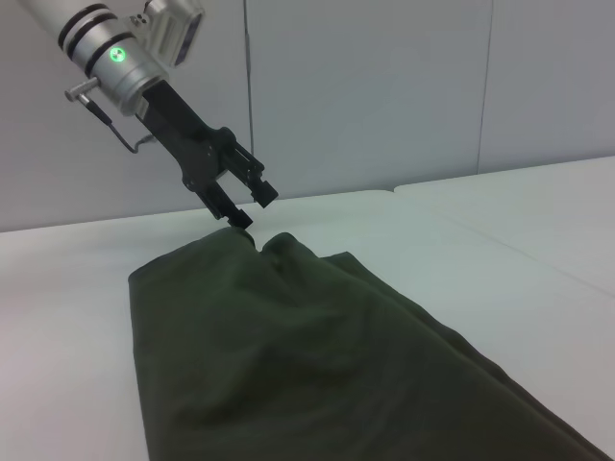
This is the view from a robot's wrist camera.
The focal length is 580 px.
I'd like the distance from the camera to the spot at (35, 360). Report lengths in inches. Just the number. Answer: 17.4
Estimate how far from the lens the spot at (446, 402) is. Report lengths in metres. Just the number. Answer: 0.373
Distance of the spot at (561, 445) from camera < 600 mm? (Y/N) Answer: Y
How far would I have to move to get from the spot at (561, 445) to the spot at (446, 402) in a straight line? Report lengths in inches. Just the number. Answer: 2.7
